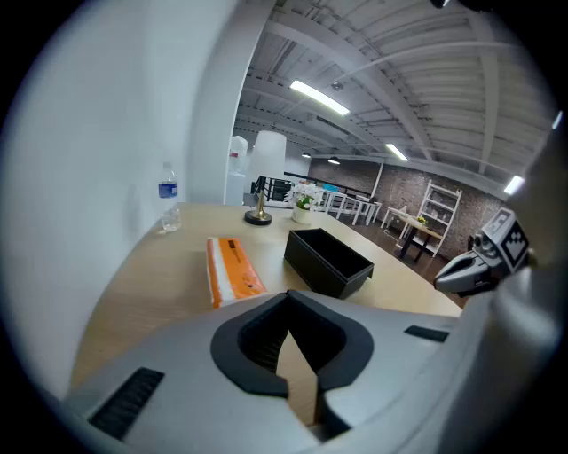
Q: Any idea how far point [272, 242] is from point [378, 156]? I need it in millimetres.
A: 7031 millimetres
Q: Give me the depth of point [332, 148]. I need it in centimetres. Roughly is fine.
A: 615 centimetres
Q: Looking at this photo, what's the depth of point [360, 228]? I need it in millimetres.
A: 3827 millimetres
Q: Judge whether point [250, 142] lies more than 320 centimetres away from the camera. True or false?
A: true
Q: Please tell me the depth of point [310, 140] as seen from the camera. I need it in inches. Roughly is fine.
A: 226 inches
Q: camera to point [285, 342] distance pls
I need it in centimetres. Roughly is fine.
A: 18 centimetres
